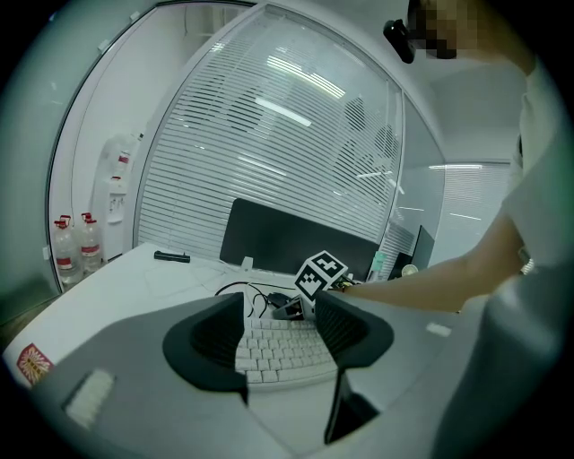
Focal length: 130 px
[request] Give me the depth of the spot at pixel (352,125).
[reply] 58.5 cm
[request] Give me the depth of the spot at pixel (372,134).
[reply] 63.4 cm
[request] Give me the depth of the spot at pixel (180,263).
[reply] 37.2 cm
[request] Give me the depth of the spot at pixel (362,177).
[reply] 65.3 cm
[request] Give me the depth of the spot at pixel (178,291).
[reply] 26.3 cm
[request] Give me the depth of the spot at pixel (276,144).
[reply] 49.0 cm
